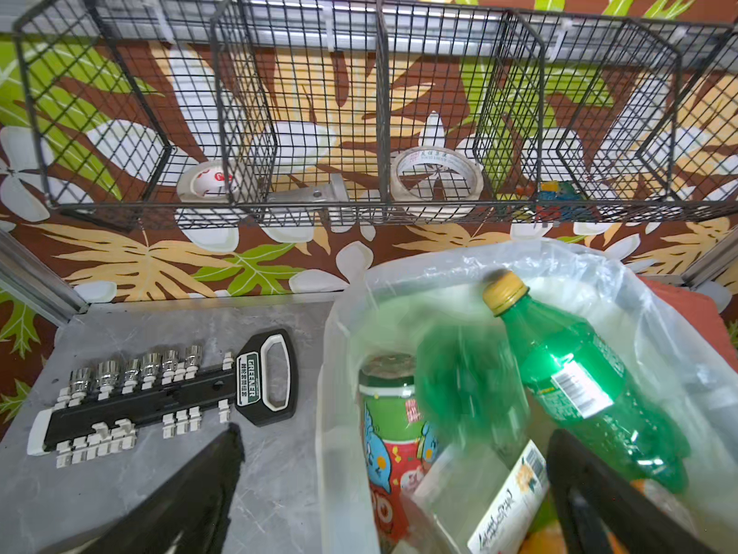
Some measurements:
The left/right gap between the gripper fingers and the yellow cap at [506, 294] measures 3.3 in to the right.
In this image, the depth of the yellow cap at [506, 294] is roughly 8.7 in.
